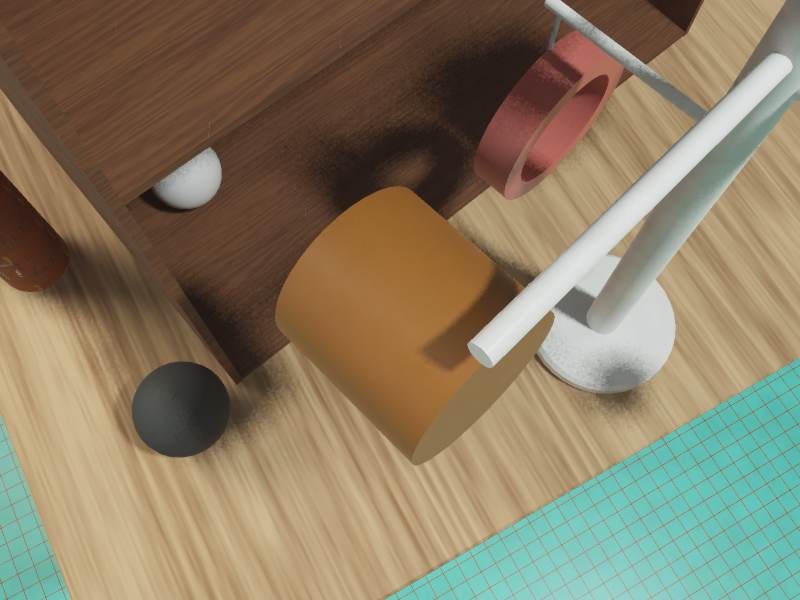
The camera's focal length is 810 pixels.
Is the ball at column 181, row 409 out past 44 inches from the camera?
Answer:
no
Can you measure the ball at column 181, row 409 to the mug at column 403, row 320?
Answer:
11.6 inches
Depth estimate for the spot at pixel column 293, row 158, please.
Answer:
26.5 inches
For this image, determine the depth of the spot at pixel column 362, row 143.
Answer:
26.7 inches
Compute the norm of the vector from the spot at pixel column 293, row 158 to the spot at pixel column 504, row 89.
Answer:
7.5 inches
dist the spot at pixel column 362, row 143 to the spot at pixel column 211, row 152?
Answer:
5.0 inches
